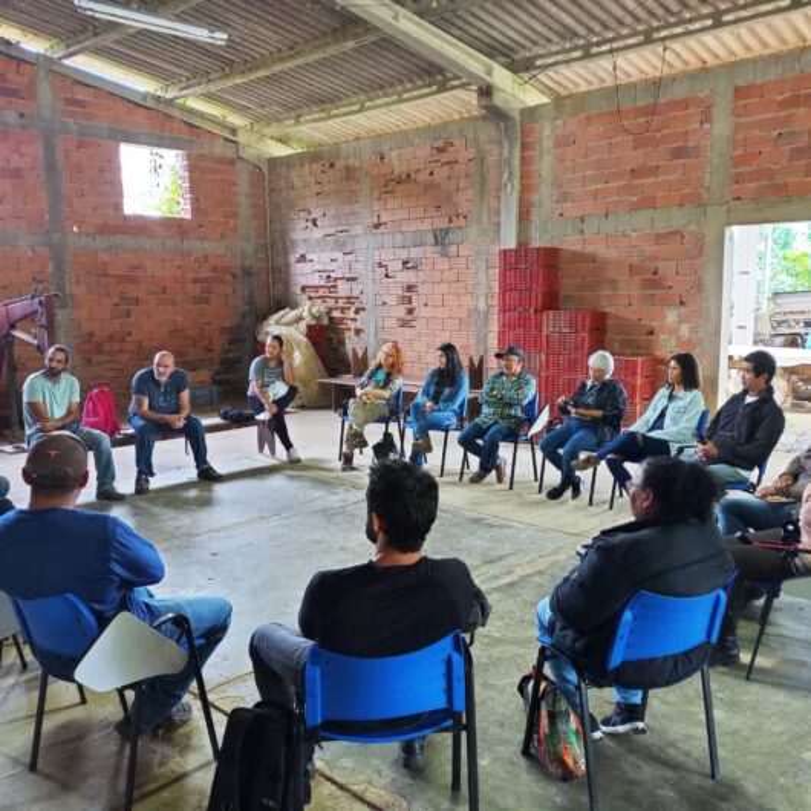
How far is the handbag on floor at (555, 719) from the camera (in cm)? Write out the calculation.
Edge pixels: (544, 677), (566, 781)
True size ≈ 31.2 cm
Apparent size = sqrt((566 - 544)^2 + (781 - 677)^2) = 106 px
Focal length ≈ 760 px
Distance = focal length * true size / apparent size = 760 * 31.2 / 106 = 223.7 cm
